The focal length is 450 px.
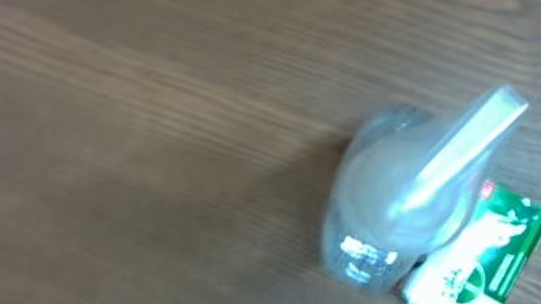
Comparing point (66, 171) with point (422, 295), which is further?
point (66, 171)

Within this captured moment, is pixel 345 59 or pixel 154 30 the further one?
pixel 154 30

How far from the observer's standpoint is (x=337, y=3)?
297 mm

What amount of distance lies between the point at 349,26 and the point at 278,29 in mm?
47

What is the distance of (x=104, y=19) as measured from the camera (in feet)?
1.049

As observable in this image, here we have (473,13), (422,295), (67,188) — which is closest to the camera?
(422,295)

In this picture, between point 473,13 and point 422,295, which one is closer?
point 422,295

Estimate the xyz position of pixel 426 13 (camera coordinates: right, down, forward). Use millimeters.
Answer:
(104, -92, 288)

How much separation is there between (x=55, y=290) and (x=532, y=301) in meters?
0.306

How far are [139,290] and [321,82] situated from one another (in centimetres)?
17.9

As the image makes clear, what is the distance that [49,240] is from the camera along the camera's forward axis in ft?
1.007

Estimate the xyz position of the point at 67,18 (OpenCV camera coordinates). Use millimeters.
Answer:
(-135, -90, 324)

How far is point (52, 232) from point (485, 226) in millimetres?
273

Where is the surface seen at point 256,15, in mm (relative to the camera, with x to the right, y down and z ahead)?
(-8, -90, 304)

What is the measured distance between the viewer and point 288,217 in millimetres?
285

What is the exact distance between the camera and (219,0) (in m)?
0.310

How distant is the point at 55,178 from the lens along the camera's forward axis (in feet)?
1.021

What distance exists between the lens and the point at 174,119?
0.304 m

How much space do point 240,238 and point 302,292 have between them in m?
0.052

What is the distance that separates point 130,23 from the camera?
1.039 feet

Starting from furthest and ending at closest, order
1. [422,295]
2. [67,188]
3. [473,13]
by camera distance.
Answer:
[67,188], [473,13], [422,295]

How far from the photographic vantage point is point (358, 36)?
0.293m

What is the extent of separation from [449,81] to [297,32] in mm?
105
